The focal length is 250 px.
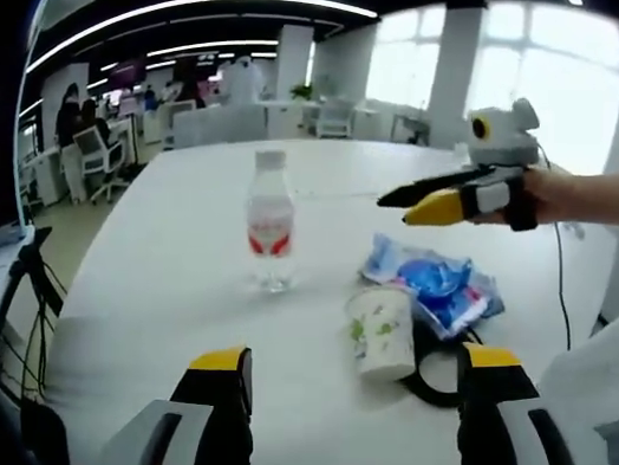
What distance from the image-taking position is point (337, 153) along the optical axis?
2.975 feet

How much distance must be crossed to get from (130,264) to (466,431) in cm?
45.3

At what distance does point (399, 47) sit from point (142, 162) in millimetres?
4249

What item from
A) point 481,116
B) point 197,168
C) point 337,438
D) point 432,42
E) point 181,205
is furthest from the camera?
point 432,42

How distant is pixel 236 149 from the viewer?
0.892m

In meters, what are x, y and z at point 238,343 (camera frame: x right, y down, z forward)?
(-0.081, 0.119, 0.248)

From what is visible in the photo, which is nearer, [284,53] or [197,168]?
[197,168]

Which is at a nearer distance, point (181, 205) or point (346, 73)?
point (181, 205)

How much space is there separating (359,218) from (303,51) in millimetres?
5749

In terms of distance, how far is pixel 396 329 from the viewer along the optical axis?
0.201 m

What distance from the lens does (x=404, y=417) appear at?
0.582 ft

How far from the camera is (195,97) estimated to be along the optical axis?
235.8 cm

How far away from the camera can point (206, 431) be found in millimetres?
49

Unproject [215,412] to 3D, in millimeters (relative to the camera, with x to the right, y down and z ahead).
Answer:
(-32, 54, 59)

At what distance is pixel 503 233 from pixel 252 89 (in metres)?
2.620

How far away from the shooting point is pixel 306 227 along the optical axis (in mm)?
453

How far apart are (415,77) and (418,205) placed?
3795 mm

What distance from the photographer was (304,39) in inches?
174.94

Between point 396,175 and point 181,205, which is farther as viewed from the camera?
point 396,175

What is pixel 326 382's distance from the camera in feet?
0.703

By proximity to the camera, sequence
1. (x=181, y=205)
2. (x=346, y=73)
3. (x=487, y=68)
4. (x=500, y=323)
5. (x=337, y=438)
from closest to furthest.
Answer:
1. (x=337, y=438)
2. (x=500, y=323)
3. (x=181, y=205)
4. (x=487, y=68)
5. (x=346, y=73)

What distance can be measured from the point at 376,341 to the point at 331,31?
6.539 metres

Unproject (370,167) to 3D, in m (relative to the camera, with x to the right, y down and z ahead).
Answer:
(0.197, -0.217, 0.796)
